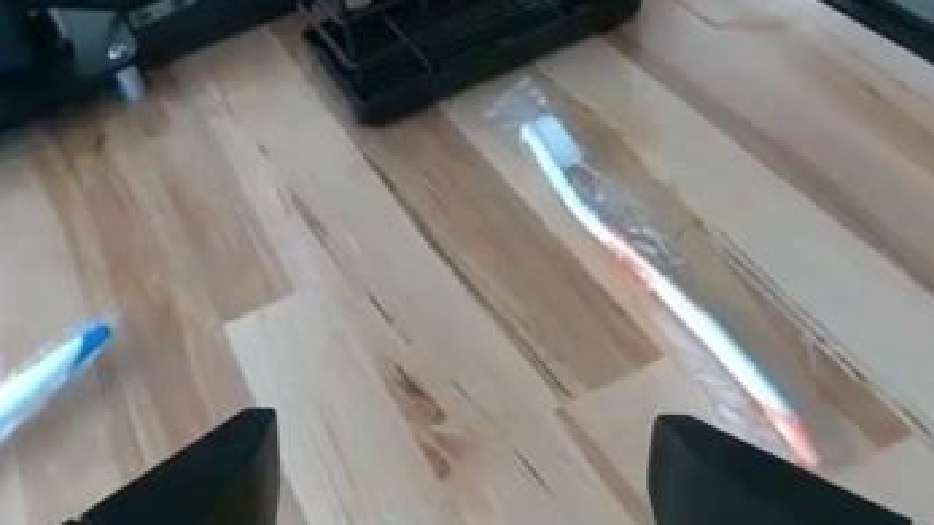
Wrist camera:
Right now, the toothbrush at <555, 149> is 28.6 centimeters from the gripper tips.
